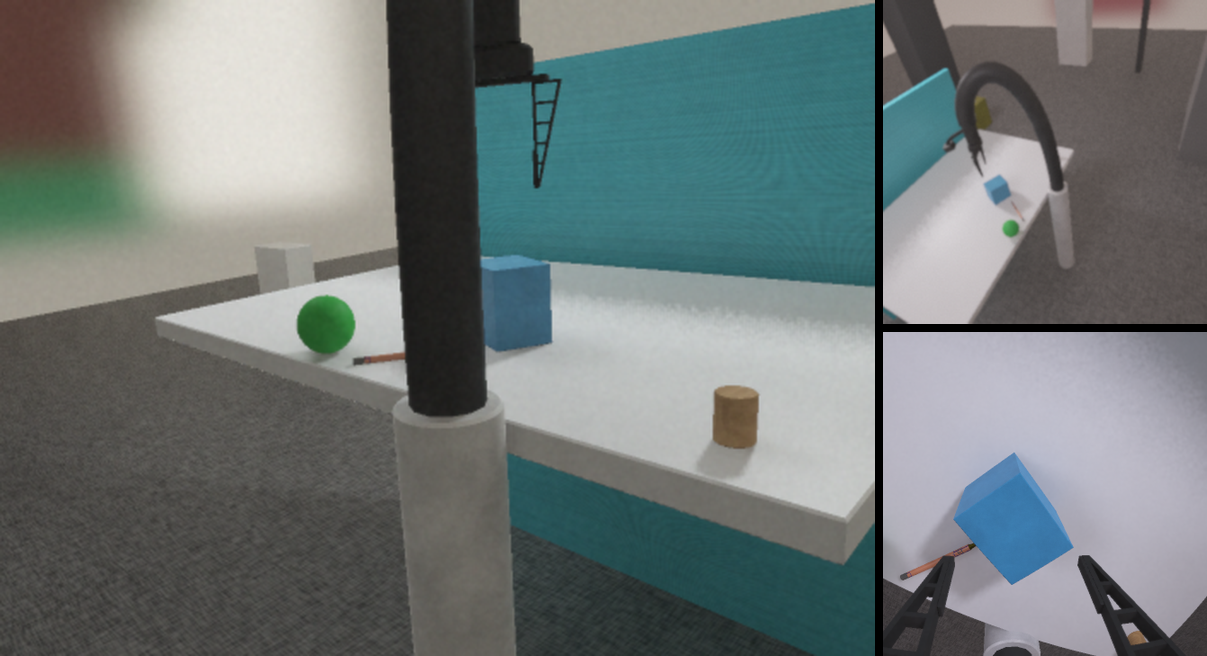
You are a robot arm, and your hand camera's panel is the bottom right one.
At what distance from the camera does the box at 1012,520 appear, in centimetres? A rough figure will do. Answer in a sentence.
The box at 1012,520 sits about 23 cm away.
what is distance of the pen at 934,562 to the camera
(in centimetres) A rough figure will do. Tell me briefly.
Roughly 32 cm from the viewpoint.
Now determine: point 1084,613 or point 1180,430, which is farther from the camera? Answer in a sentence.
The farther one is point 1084,613.
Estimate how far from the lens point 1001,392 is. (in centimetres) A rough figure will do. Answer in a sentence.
Point 1001,392 sits about 27 cm away.
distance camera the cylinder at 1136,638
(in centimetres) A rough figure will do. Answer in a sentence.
I'd say 41 cm.
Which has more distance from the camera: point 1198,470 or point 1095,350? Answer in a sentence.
I'd go with point 1198,470.
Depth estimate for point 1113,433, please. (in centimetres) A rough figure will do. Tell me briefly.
Estimated at 31 cm.
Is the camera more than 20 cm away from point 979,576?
Yes.
